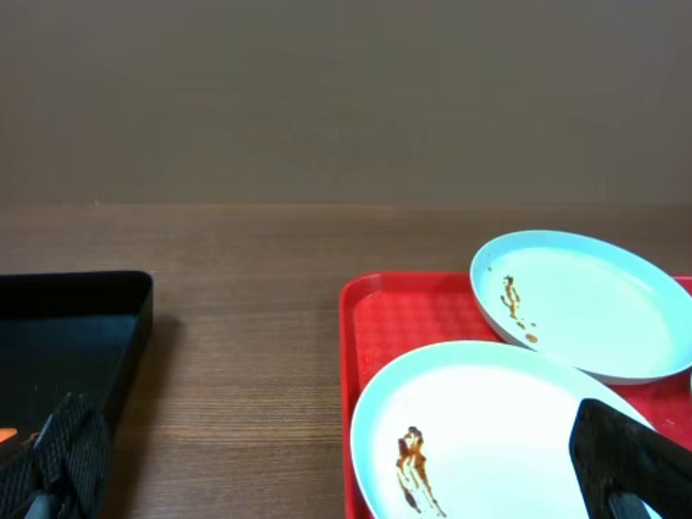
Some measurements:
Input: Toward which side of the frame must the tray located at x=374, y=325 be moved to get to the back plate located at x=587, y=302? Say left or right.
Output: Right
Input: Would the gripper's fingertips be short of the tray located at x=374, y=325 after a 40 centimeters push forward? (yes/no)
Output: No
